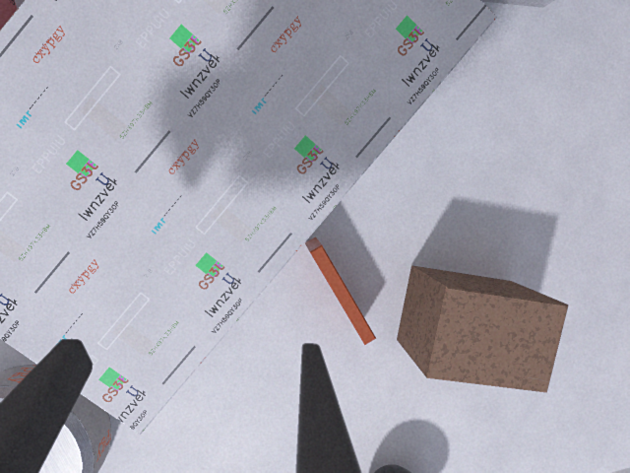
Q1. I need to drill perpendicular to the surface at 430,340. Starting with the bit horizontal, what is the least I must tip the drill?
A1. 2 deg.

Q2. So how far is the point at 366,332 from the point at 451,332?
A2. 45 millimeters.

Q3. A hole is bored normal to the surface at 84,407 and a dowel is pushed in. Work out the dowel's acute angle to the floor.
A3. 0 deg.

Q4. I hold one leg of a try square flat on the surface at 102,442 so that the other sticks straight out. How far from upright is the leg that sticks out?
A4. 90 deg.

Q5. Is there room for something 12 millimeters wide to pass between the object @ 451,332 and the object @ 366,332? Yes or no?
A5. Yes.

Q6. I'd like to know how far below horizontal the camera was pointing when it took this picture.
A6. 80 deg.

